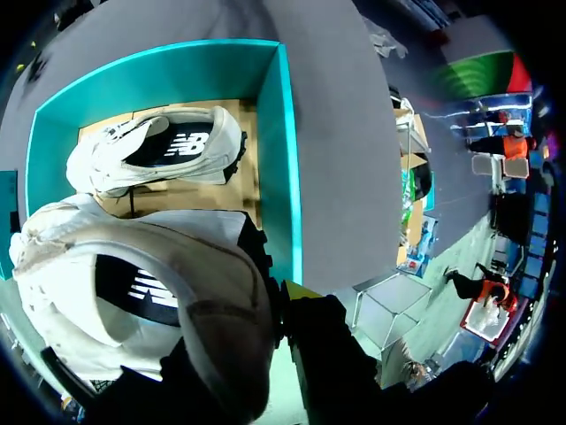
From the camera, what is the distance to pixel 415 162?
2.640 ft

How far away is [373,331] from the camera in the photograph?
0.827m

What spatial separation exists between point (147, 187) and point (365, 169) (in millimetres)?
393

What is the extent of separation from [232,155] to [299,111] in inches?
6.77

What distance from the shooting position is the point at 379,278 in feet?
3.545

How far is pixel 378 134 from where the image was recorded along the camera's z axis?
0.337 meters

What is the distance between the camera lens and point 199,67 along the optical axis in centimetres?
15.5

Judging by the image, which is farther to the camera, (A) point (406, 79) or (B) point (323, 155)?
(A) point (406, 79)

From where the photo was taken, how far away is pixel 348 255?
34.8 centimetres

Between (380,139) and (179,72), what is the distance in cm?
39.0

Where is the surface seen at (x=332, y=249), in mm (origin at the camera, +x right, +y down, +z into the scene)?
(106, 70, 336)

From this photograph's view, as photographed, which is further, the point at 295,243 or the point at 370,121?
the point at 370,121

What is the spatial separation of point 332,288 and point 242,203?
0.248 meters

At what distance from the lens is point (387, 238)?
14.80 inches

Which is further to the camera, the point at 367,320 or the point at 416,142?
the point at 367,320

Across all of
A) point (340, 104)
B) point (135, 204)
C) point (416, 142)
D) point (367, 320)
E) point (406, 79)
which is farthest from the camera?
point (406, 79)

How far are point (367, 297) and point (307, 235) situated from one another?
909mm

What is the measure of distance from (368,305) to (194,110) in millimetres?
1180

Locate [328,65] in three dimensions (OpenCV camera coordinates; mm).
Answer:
(110, -305, 289)

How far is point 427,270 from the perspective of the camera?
1.584 metres

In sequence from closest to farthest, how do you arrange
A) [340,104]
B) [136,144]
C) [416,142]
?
1. [136,144]
2. [340,104]
3. [416,142]

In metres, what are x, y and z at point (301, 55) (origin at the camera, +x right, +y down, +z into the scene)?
(0.051, -0.311, 0.273)

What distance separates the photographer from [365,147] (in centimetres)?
33.0
